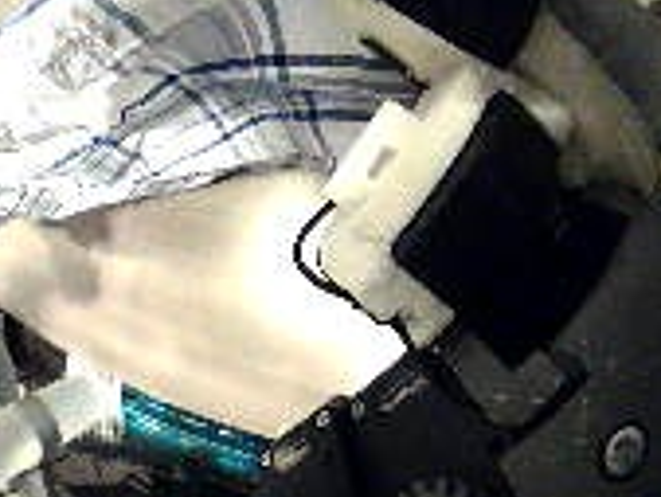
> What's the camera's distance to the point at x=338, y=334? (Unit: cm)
~26.7cm
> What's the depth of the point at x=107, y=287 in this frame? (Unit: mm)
~275mm
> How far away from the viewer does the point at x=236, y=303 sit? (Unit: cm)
~26.9cm
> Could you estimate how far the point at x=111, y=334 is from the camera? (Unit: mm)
~280mm
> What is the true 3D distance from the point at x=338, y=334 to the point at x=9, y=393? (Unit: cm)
~150.9cm
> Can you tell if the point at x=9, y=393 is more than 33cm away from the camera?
yep
